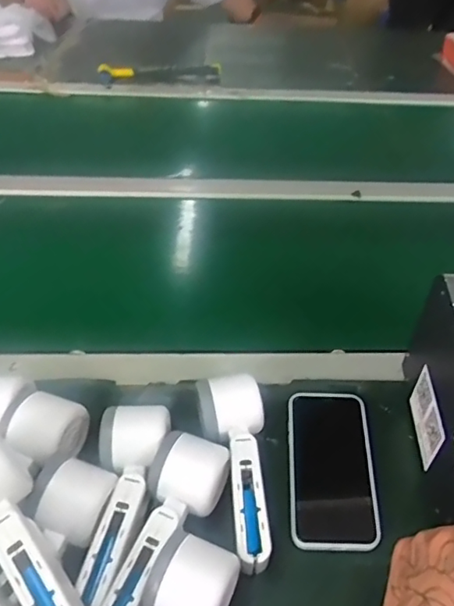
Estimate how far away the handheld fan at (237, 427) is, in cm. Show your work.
Edges: (227, 376), (249, 574)
True size ≈ 16.9 cm
Apparent size = sqrt((249 - 227)^2 + (574 - 376)^2) = 199 px
Focal length ≈ 530 px
Depth = focal length * true size / apparent size = 530 * 16.9 / 199 = 45.0 cm
